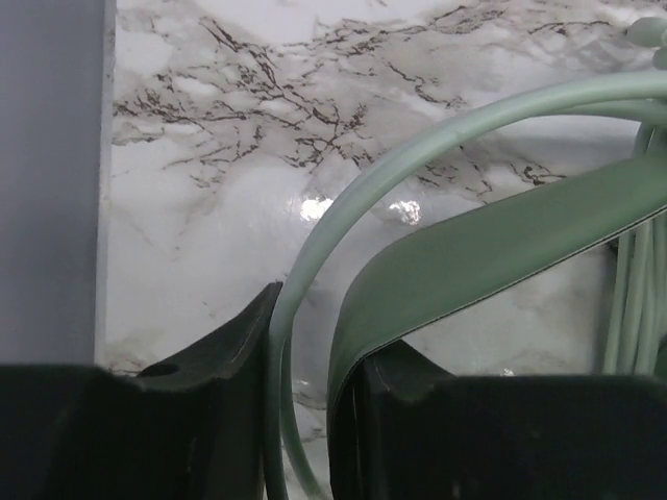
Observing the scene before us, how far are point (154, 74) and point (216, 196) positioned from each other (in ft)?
0.191

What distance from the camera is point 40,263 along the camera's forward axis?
0.166m

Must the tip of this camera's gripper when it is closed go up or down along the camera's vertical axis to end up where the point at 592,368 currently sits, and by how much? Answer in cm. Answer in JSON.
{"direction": "down", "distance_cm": 2.7}

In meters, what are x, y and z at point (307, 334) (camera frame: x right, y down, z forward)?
(-0.012, 0.034, 0.172)

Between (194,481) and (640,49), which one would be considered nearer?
(194,481)

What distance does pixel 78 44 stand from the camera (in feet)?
0.577

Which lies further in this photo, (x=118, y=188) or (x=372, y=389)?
(x=118, y=188)

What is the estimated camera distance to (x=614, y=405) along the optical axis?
0.034m

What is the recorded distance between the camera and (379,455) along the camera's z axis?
6.3cm

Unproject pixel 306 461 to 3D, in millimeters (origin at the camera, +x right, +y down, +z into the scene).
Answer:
(-12, 86, 169)

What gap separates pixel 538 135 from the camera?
6.32 inches

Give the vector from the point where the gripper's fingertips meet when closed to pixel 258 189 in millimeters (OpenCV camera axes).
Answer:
(-26, -46, 21)

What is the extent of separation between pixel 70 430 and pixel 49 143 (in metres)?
0.175

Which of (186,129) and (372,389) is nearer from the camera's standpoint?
(372,389)

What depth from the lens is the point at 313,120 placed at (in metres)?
0.167

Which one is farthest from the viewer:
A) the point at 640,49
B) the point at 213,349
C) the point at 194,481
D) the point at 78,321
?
the point at 78,321

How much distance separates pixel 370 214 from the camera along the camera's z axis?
167 millimetres

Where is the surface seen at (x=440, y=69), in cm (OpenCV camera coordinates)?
(4.2, -7.4, 16.2)

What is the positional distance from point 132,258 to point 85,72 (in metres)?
0.085

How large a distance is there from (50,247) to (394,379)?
16.3 centimetres

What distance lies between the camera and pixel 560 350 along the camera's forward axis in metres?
0.164

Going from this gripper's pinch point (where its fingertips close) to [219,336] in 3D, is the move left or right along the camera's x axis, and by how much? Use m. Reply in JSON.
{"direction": "left", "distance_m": 0.023}

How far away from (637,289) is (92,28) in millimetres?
251

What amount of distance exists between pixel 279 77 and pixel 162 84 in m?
0.051

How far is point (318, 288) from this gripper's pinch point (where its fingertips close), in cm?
2.2

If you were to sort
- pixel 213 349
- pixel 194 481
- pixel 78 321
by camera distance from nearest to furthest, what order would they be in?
pixel 194 481, pixel 213 349, pixel 78 321

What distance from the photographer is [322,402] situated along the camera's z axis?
0.567ft
